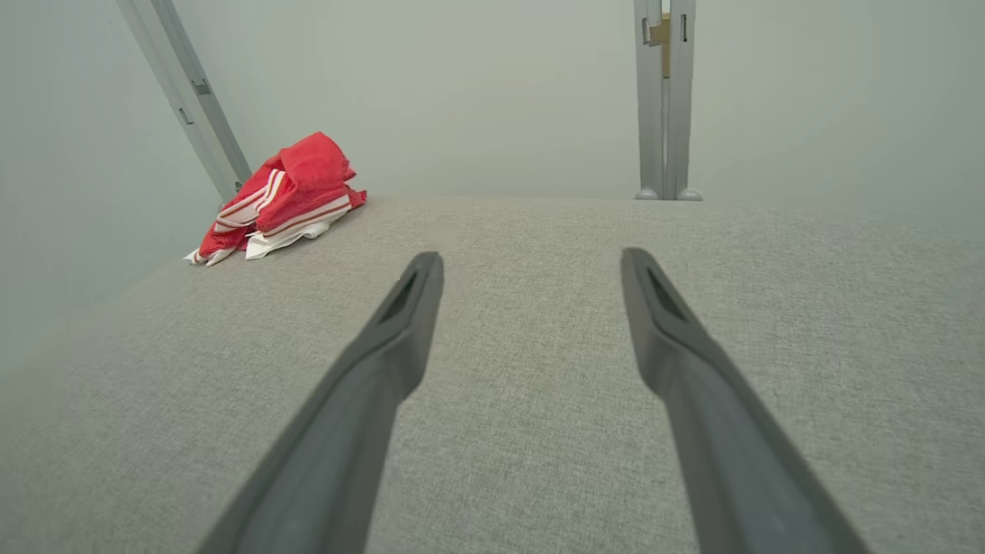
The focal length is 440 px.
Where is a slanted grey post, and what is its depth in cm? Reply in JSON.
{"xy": [168, 41], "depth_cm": 90.4}
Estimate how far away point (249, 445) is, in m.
0.258
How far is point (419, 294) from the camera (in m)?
0.092
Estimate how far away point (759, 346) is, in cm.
25.1
